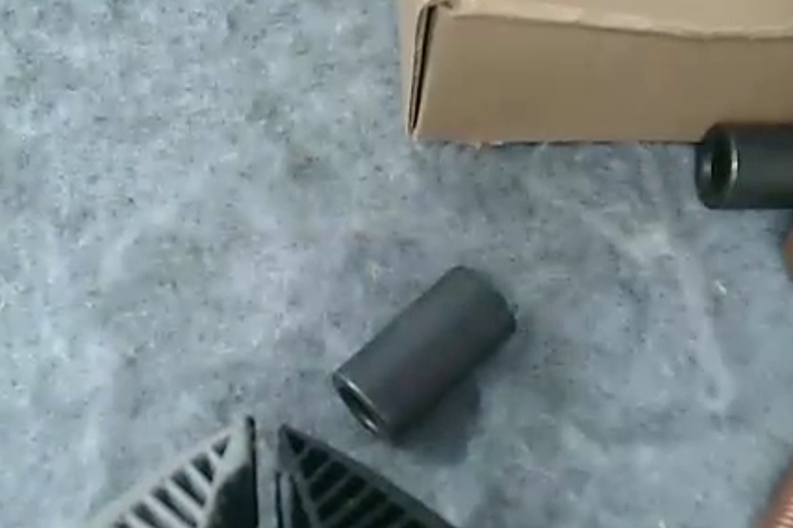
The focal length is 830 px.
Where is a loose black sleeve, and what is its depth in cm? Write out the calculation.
Position in the image: (425, 352)
Endpoints: (394, 317), (456, 385)
Size in the image = sqrt((456 - 394)^2 + (385 - 317)^2) = 92 px
True size: about 1.7 cm
Distance = focal length * true size / size in the image = 830 * 1.7 / 92 = 15.3 cm
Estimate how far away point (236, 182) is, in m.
0.186
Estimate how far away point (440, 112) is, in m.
0.171
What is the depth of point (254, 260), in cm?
17.9
